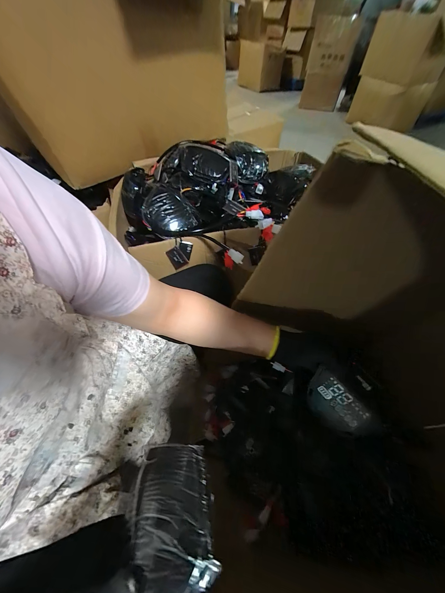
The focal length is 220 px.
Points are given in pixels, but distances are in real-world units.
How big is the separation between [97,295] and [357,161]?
31.0 cm

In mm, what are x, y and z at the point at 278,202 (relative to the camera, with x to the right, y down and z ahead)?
(154, -257, 592)

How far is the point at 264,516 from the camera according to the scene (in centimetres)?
45.5

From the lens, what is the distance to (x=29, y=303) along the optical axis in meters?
0.162

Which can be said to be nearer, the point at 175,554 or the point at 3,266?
the point at 3,266

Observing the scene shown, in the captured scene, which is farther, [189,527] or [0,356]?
[189,527]

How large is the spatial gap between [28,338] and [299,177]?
2.020 ft

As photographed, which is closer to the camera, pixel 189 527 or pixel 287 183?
pixel 189 527

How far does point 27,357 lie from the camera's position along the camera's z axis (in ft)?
0.598

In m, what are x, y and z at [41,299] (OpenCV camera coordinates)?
(-0.140, 0.002, 0.167)

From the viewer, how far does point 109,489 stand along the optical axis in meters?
0.319

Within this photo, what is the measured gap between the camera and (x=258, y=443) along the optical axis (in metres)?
0.548

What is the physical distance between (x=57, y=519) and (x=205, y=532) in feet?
0.761

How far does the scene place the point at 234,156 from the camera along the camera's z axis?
58.8 cm

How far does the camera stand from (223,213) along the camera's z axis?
0.563 metres

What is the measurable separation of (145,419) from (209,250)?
0.382 m

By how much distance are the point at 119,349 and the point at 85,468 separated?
0.593 feet

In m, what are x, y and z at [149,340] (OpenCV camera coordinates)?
(-0.145, 0.087, 0.428)

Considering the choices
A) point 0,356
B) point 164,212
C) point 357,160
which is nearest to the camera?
point 0,356

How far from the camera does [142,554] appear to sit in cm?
17.8

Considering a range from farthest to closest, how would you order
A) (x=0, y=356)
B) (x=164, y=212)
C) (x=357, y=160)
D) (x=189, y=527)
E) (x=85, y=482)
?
1. (x=164, y=212)
2. (x=85, y=482)
3. (x=357, y=160)
4. (x=189, y=527)
5. (x=0, y=356)

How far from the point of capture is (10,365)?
6.73 inches

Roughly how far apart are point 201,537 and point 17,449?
170mm
